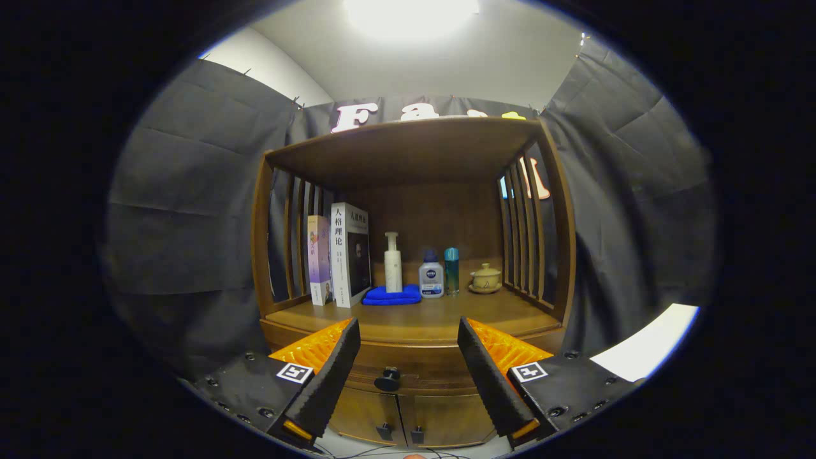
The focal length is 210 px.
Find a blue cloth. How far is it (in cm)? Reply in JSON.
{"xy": [378, 297], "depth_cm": 46.4}
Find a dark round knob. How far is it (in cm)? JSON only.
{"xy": [386, 383], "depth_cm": 22.3}
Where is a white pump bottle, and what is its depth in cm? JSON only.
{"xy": [392, 254], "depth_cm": 52.8}
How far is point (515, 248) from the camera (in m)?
0.481
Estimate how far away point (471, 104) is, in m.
1.224
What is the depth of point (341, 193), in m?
0.665
